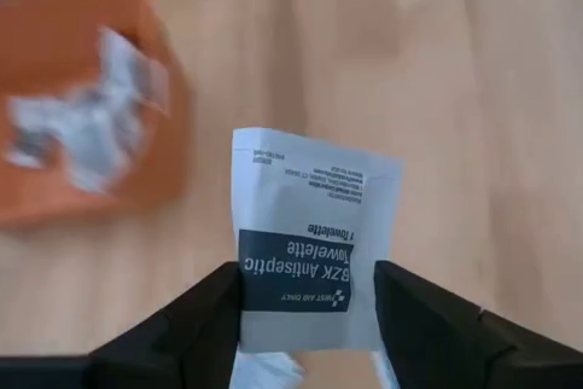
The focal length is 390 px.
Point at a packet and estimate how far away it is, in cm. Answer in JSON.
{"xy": [315, 191], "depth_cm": 10.3}
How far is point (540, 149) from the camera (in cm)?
23.3
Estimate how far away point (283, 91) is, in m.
0.28
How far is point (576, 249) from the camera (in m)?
0.21
